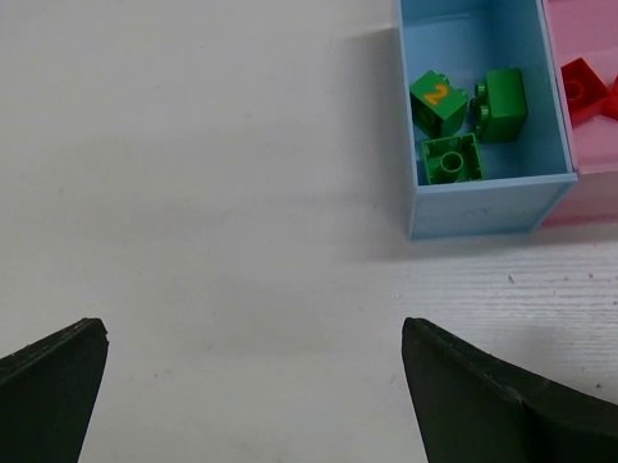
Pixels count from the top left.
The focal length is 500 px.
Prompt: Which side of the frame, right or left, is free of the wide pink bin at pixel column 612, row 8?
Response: left

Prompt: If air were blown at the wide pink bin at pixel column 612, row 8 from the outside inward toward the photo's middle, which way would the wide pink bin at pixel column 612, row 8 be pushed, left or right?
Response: left

